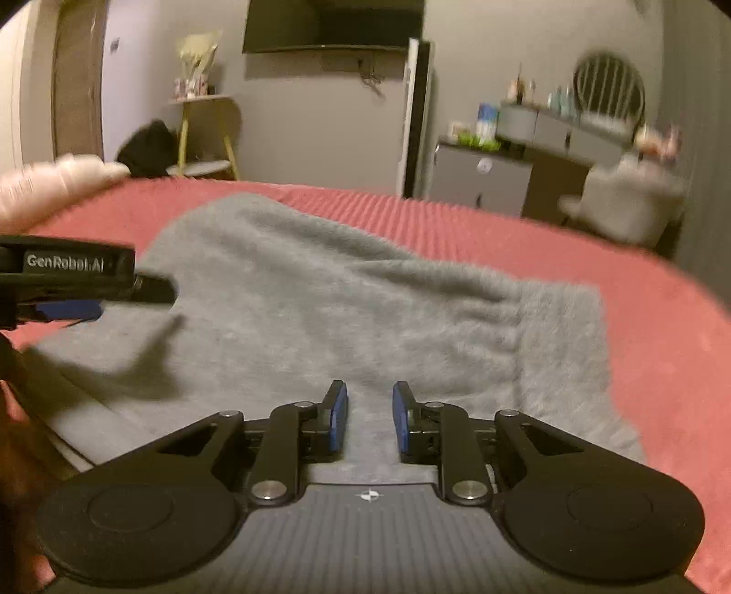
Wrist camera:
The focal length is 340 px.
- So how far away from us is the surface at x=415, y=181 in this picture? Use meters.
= 1.512
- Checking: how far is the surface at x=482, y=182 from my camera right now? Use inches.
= 50.2
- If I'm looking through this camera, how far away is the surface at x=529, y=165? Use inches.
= 46.8
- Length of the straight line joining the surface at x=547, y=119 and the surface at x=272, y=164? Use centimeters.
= 149.4
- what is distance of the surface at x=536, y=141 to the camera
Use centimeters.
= 113.3
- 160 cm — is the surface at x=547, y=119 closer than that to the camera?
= yep
